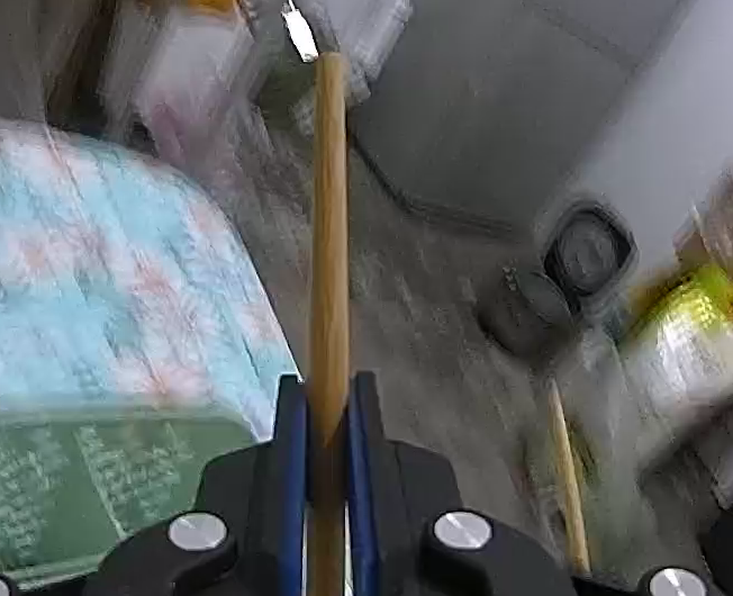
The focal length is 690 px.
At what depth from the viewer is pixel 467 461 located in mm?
1378

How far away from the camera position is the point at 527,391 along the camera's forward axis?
1698mm

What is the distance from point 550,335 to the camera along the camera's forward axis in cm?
174.9

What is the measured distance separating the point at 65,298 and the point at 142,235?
0.358 ft

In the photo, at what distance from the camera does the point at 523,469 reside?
4.761ft

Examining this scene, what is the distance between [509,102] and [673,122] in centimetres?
59.2

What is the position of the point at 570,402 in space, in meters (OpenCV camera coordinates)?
(0.420, 0.217, 1.375)

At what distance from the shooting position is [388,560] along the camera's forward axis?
3.13 inches

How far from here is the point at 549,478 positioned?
1337 mm

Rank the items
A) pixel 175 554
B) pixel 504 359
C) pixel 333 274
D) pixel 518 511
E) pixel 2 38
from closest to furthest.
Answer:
pixel 175 554 < pixel 333 274 < pixel 2 38 < pixel 518 511 < pixel 504 359

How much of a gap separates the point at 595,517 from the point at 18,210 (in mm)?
1159

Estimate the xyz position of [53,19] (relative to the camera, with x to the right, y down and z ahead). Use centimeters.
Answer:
(-62.3, -54.9, 120.2)

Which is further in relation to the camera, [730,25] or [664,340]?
[730,25]

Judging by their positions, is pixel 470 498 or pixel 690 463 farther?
pixel 690 463

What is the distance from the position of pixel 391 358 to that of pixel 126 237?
3.402 feet

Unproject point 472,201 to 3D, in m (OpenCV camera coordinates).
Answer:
(0.345, -0.307, 2.212)

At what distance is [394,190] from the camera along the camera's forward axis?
2120 millimetres

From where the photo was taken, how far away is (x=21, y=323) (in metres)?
0.408

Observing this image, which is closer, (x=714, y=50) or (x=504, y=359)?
(x=504, y=359)

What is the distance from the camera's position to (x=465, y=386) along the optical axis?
157.6cm

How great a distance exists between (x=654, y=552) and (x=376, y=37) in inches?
65.91

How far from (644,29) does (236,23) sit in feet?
4.115

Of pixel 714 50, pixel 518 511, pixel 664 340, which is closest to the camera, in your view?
pixel 518 511
